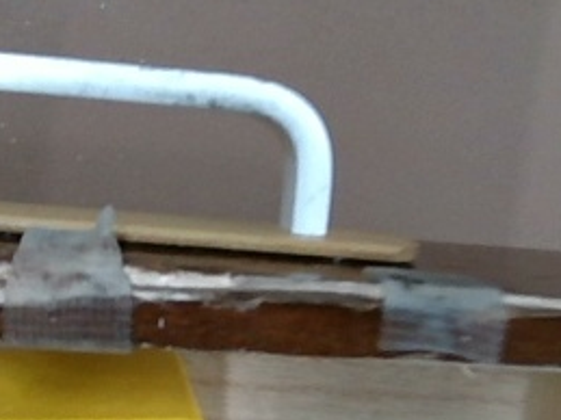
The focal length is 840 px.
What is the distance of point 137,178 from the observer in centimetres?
30.4

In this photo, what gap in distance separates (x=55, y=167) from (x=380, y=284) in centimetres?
18.8

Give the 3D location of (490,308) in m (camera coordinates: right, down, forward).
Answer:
(0.033, 0.016, 0.138)

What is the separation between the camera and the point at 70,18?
11.37 inches

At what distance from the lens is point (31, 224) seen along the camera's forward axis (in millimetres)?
144

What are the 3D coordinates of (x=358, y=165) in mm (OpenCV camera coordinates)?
(28, -16, 319)

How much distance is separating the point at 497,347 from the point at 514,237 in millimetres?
209

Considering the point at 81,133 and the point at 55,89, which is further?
the point at 81,133

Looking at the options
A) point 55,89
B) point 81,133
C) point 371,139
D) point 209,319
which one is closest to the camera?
point 209,319

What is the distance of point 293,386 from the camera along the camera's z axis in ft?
0.665

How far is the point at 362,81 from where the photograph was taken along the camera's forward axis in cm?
31.4

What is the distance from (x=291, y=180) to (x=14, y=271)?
0.064 m

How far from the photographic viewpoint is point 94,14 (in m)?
0.290

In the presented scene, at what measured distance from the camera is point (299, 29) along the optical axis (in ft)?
1.004

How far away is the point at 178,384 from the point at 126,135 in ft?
0.506

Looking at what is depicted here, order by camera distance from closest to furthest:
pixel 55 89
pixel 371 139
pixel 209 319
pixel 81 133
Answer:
pixel 209 319 → pixel 55 89 → pixel 81 133 → pixel 371 139

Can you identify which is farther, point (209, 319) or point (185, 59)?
point (185, 59)

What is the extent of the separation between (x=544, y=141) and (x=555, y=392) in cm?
15.2

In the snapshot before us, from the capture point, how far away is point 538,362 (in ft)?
0.459

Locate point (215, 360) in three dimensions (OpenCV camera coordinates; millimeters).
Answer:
(-16, 36, 198)

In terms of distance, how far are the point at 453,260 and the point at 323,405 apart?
52 millimetres

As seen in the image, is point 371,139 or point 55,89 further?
point 371,139

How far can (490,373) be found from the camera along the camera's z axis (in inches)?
8.32
